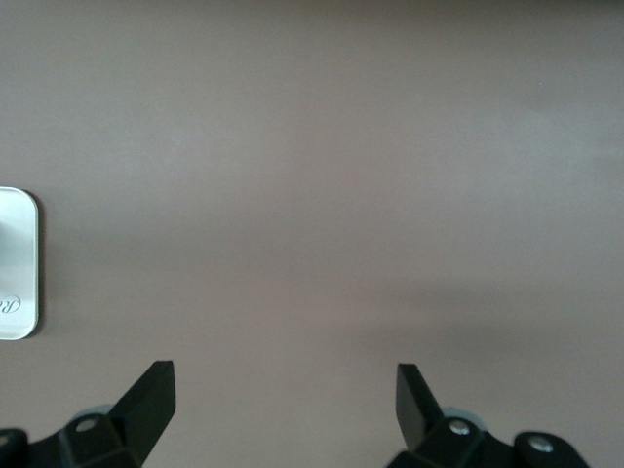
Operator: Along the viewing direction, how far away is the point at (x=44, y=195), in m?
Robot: roughly 0.537 metres
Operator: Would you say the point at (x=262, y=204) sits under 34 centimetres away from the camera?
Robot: no
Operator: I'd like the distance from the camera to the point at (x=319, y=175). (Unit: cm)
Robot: roughly 54.7 centimetres
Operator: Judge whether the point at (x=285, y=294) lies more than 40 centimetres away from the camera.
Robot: yes
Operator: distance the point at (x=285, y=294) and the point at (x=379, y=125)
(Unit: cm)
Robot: roughly 28.4 centimetres
